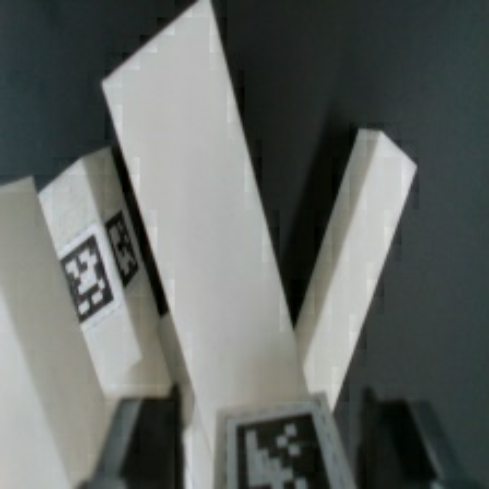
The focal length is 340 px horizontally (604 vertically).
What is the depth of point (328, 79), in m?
0.18
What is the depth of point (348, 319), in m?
0.17
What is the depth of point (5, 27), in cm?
17.8
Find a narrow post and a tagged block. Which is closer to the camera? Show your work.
Narrow post: pixel (361, 263), depth ≈ 16.7 cm
Tagged block: pixel (92, 273), depth ≈ 13.3 cm
Comparison: 13.3 < 16.7
Closer to the camera: tagged block
